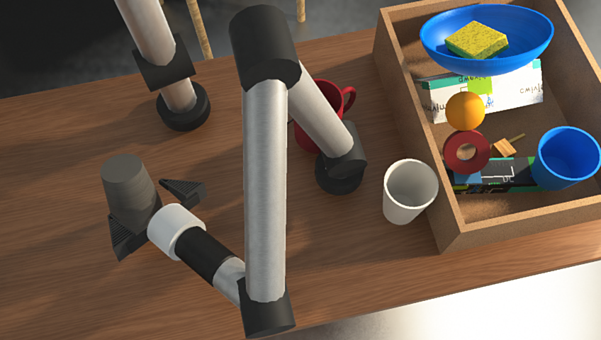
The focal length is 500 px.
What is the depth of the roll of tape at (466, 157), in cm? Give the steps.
Real size ≈ 6.9 cm
Edge pixels: (466, 130), (466, 174)
Size in pixels = 174 − 130 = 44 px
Depth = focal length × real size ÷ size in pixels = 500 × 6.9 ÷ 44 = 78.4 cm
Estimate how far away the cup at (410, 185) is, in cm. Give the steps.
Real size ≈ 9.7 cm
Edge pixels: (409, 221), (412, 159)
Size in pixels = √((412 − 409)² + (221 − 159)²) = 62 px
Depth = focal length × real size ÷ size in pixels = 500 × 9.7 ÷ 62 = 78.2 cm
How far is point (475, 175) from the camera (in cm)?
80.4
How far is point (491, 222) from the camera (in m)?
0.692
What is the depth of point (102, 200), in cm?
84.6
